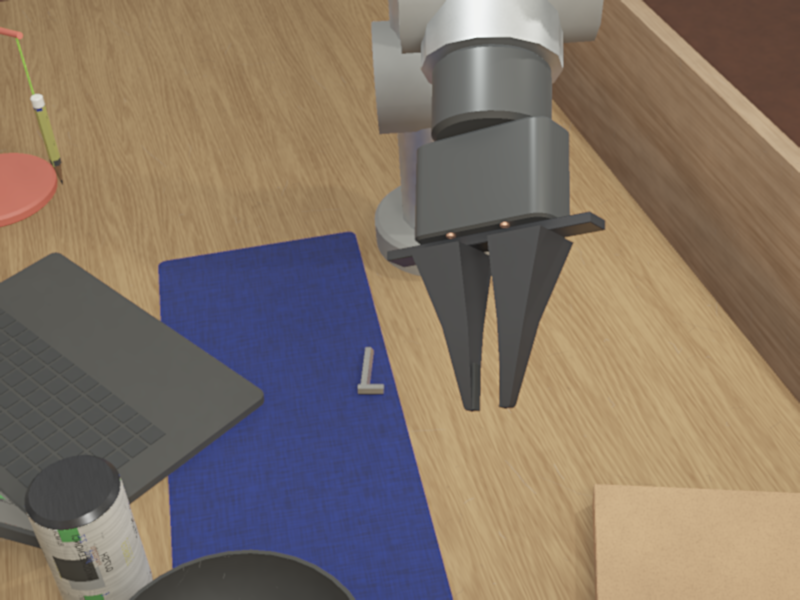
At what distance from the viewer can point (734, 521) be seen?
857mm

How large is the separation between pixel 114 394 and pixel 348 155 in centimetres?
42.9

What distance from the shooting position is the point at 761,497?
87.3 cm

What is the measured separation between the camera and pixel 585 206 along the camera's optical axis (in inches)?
47.47

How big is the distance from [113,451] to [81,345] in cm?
14.4

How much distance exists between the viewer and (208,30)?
1.552m

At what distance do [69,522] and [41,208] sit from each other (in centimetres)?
57.2

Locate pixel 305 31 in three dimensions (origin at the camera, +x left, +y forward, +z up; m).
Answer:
(0.126, 1.535, 0.359)

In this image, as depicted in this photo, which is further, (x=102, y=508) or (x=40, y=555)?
(x=40, y=555)

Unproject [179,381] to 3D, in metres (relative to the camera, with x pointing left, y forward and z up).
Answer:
(0.196, 1.019, -0.072)

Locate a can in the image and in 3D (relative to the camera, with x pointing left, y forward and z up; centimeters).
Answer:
(87, 530), at (21.1, 77.5, -15.6)

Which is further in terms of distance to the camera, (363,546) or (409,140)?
(409,140)

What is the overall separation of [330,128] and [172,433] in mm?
503

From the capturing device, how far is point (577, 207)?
120.5 centimetres

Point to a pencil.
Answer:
[47,134]

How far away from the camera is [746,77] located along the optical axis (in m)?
2.896

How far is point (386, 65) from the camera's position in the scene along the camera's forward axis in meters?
1.003

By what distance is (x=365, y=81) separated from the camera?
142.6 cm

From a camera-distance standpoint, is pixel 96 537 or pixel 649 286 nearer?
pixel 96 537
